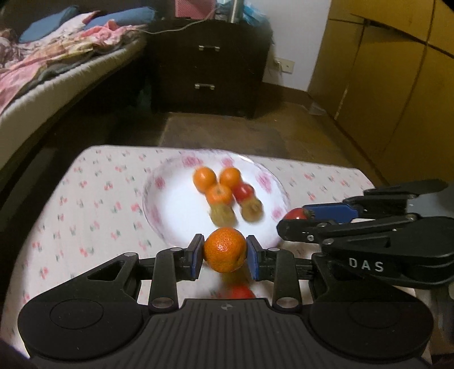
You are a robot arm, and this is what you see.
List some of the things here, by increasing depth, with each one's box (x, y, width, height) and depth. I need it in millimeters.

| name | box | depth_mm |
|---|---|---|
| red fruit | [226, 285, 30, 14] | 189 |
| white floral plate | [143, 150, 147, 99] | 266 |
| red fruit | [232, 182, 23, 22] | 275 |
| dark wooden cabinet | [146, 18, 126, 100] | 867 |
| white wall outlet | [274, 57, 21, 17] | 1213 |

